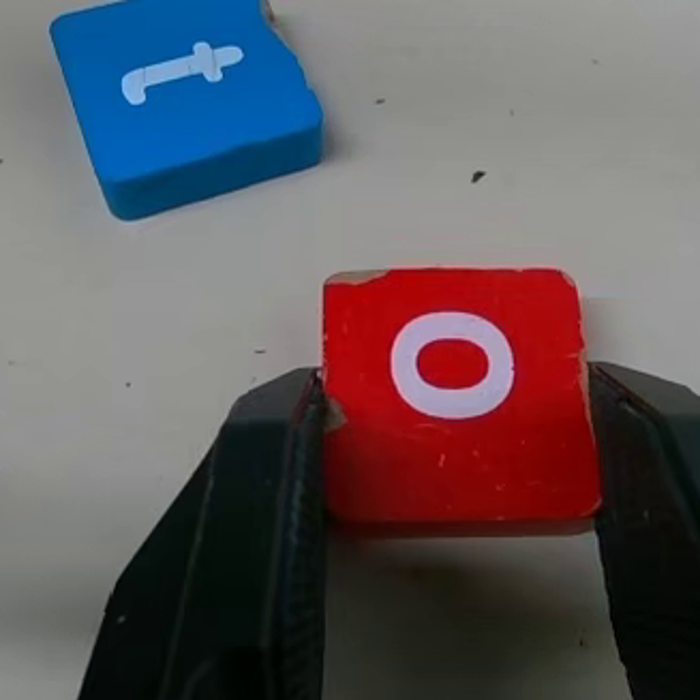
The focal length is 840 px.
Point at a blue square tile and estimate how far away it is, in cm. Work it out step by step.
Location: (198, 105)
Opposite edges: (81, 123), (293, 57)
Apparent size = √((293 - 81)² + (123 - 57)²) = 222 px
Physical size ≈ 3.1 cm
Distance = focal length · physical size / apparent size = 840 · 3.1 / 222 = 11.7 cm
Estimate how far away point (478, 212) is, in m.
0.12
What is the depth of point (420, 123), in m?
0.13
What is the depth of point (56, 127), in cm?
12.7
